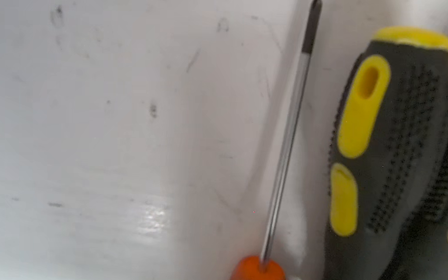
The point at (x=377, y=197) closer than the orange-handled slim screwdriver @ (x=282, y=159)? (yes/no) Yes
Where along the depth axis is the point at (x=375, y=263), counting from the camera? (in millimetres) ~74 millimetres
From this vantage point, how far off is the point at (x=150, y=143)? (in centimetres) ~9.0 centimetres
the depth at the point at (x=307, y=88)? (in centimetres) ~8.3 centimetres
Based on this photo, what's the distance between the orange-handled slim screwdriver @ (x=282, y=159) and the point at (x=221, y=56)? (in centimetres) ~3.3 centimetres
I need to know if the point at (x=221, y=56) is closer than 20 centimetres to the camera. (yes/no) Yes
